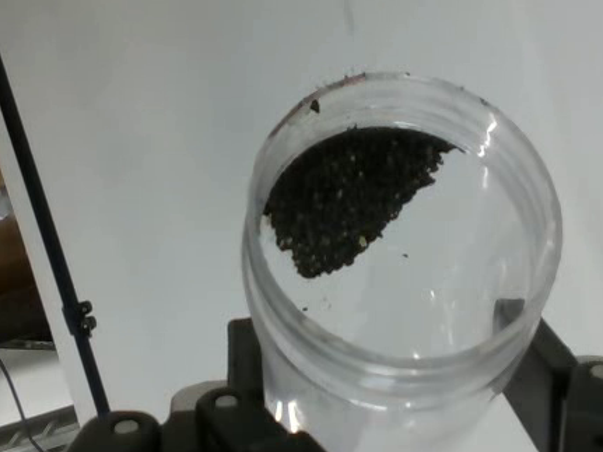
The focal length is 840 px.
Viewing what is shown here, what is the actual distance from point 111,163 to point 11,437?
3323 millimetres

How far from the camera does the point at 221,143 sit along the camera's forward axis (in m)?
1.140

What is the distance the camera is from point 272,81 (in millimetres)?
1131

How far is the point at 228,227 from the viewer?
1.153 m

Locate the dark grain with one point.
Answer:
[344,202]

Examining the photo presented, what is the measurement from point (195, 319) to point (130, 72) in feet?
1.144

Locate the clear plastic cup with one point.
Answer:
[407, 259]

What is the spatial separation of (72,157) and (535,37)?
0.633m

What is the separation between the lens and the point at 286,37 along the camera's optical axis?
1.124 metres

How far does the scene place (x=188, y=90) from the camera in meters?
1.130

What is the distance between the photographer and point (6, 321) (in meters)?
1.805

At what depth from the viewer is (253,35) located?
1.123 metres

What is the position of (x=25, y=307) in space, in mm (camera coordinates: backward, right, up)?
(-1808, -597, -176)

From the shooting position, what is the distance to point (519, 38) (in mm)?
1133

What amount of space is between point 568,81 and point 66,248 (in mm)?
707

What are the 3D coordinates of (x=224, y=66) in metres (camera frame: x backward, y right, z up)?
(-1.127, -0.103, 0.213)
